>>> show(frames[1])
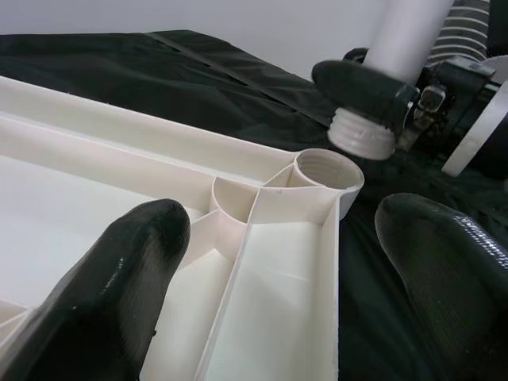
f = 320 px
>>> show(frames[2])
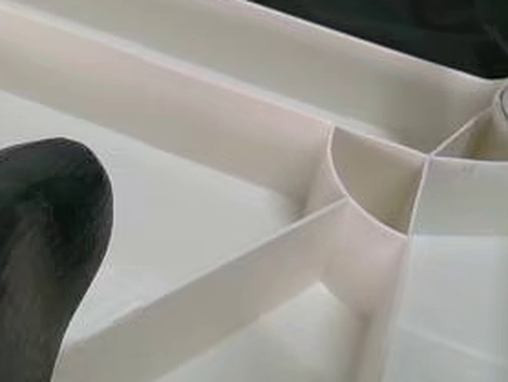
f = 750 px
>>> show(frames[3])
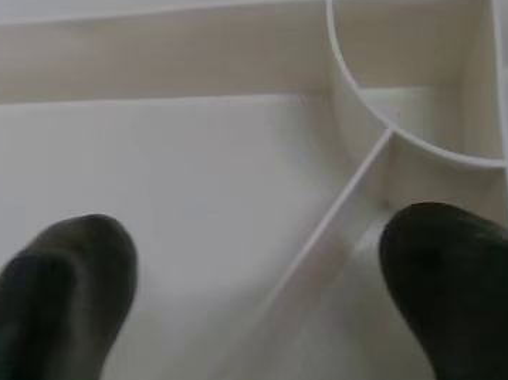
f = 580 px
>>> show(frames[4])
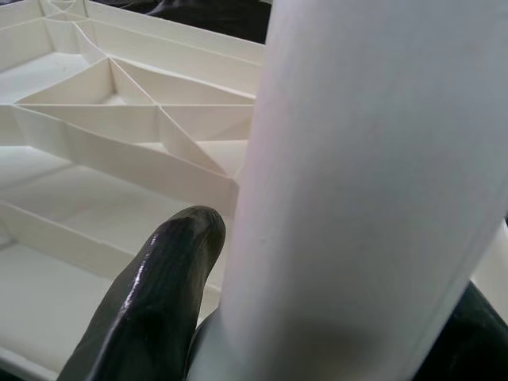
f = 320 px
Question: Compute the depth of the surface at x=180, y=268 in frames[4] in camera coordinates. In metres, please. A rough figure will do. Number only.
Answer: 0.06

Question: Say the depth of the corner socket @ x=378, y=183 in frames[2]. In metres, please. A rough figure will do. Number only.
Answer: 0.23

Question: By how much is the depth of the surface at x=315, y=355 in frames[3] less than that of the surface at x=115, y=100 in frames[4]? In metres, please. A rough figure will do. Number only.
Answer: 0.18

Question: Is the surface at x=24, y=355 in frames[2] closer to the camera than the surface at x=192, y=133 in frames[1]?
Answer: yes

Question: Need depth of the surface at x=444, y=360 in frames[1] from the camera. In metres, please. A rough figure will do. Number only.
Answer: 0.07

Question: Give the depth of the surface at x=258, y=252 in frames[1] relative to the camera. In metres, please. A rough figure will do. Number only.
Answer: 0.18

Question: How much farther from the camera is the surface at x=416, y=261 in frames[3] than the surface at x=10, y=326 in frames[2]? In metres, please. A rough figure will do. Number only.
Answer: 0.02

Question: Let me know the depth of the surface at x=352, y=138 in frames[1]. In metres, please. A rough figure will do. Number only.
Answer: 0.20

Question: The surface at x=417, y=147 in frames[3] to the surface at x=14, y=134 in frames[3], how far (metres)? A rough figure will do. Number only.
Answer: 0.11

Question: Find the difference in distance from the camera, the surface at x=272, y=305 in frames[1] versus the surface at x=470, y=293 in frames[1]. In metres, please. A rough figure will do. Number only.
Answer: 0.10

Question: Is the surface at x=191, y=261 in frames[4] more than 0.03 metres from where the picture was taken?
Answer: yes

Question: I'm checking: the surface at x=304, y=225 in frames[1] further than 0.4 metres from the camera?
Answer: no

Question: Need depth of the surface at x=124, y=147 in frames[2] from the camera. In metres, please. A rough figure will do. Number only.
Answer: 0.24

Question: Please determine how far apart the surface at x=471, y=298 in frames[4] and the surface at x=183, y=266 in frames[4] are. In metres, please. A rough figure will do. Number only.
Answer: 0.06

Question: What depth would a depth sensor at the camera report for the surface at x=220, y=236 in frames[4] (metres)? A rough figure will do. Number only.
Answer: 0.09

